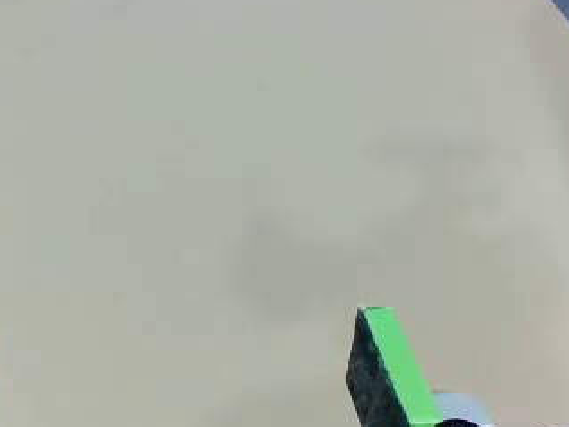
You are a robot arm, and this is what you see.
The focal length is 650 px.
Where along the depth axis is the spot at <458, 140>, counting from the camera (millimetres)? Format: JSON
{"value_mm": 457}
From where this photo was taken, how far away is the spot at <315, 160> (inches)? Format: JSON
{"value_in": 16.8}
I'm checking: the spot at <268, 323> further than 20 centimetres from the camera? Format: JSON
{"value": true}
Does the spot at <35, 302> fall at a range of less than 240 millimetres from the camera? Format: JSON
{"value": false}
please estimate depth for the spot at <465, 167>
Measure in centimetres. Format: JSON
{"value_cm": 45.7}
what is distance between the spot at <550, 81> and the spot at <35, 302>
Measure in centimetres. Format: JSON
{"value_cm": 41.4}
